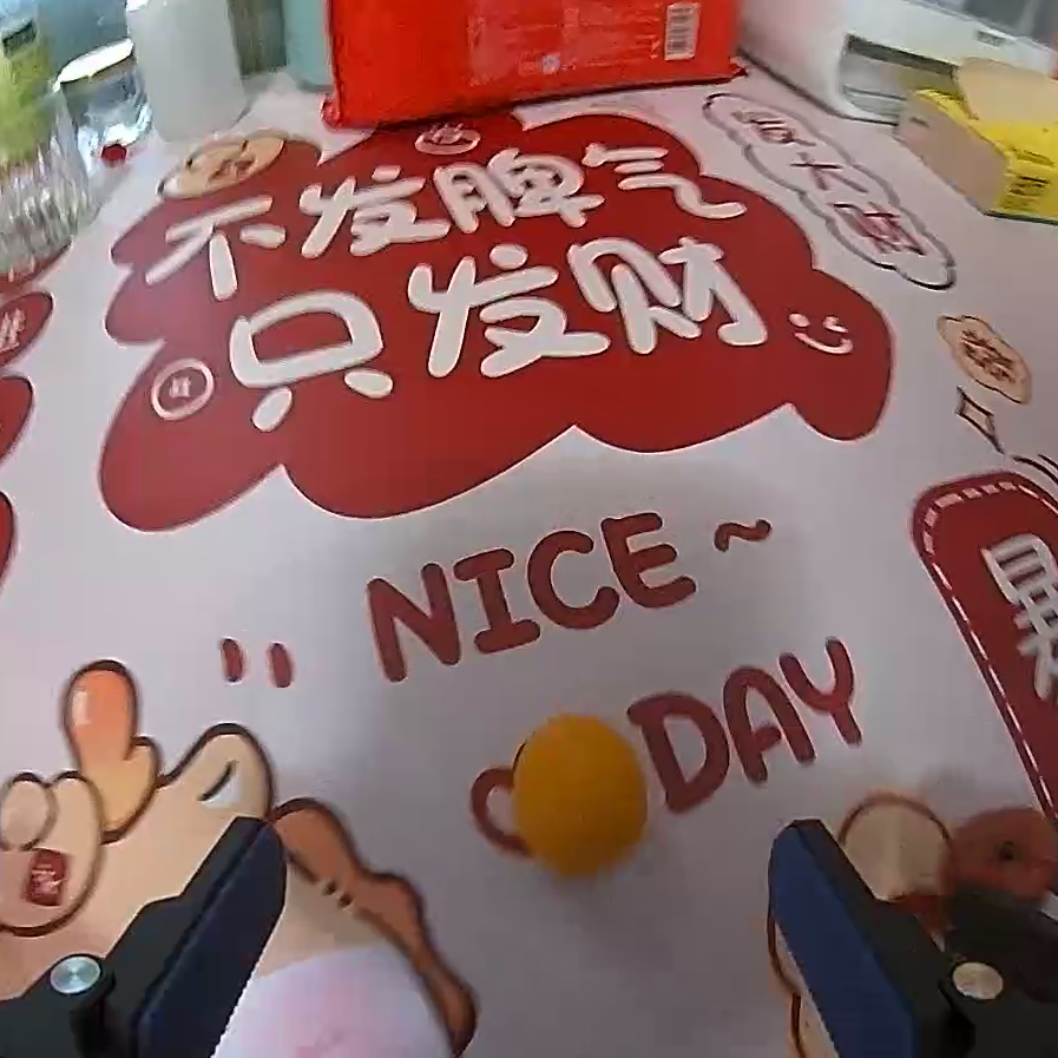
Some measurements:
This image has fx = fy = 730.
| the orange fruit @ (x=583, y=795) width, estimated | 1.2 inches |
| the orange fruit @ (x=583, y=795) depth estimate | 6.2 inches |
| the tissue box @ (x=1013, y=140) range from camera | 11.8 inches |
